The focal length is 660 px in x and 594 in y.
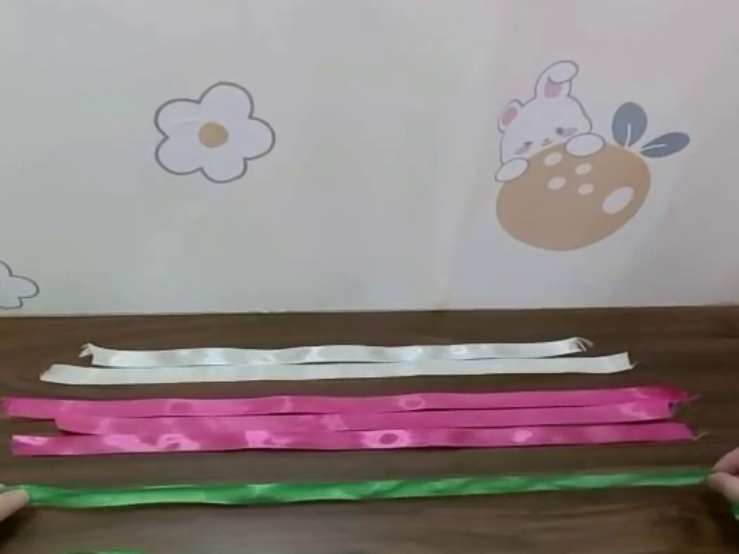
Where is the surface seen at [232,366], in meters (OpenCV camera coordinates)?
(-0.129, 0.094, 0.611)

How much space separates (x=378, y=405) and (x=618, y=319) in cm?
30.0

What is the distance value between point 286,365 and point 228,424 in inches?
3.34

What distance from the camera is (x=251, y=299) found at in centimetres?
63.9

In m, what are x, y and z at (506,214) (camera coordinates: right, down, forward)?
(0.124, -0.062, 0.615)

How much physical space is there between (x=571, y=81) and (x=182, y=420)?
1.443 ft

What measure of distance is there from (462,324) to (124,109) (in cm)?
38.8

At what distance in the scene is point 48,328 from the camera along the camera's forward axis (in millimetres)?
631

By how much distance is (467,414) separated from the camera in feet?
1.954

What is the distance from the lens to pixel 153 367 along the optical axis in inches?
23.74

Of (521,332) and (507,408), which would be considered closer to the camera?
(507,408)

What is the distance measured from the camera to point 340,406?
58.9cm

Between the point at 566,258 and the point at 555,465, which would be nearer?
the point at 555,465

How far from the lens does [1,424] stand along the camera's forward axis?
554mm

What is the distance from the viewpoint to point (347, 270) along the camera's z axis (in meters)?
0.634

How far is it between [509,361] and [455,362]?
0.173 ft

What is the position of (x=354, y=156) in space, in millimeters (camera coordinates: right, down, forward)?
(-14, -114, 583)

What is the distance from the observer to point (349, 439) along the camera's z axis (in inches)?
22.41

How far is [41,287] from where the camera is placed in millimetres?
613

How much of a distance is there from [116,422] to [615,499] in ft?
1.437

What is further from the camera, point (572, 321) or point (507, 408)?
point (572, 321)
